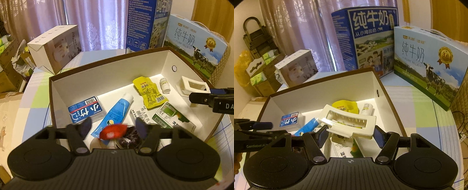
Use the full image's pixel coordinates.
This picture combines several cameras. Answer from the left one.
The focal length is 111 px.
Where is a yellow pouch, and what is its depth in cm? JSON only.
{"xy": [149, 92], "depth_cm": 29.1}
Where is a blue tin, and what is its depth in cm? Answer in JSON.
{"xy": [86, 109], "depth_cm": 23.9}
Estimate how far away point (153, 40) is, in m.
0.319
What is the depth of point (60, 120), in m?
0.165
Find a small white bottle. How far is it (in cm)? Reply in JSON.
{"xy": [164, 85], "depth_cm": 30.0}
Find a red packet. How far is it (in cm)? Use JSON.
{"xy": [113, 132], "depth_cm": 20.5}
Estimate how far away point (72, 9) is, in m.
0.804
